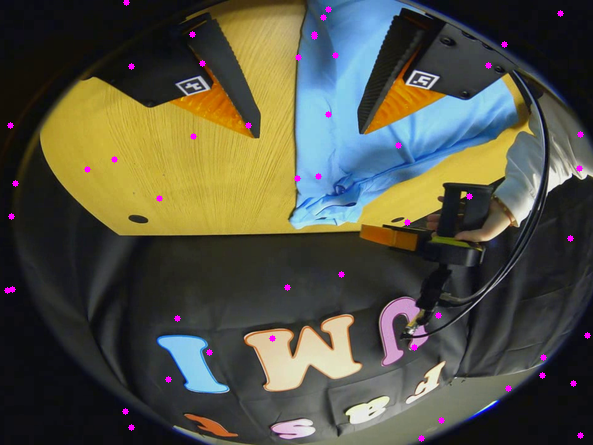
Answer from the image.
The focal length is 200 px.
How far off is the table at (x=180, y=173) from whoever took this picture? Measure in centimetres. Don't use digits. Twenty-seven centimetres.
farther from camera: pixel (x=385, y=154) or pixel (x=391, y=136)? Pixel (x=385, y=154).
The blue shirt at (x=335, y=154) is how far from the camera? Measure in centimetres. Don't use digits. Twenty-eight centimetres.
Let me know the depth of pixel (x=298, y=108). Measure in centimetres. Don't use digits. Nineteen centimetres.
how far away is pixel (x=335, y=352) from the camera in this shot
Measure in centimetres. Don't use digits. Fifty-three centimetres.
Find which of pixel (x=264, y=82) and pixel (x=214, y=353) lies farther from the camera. Pixel (x=214, y=353).
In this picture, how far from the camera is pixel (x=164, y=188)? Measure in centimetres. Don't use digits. Thirty centimetres.
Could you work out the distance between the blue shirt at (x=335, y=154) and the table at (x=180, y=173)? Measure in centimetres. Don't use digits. Twenty-five centimetres.
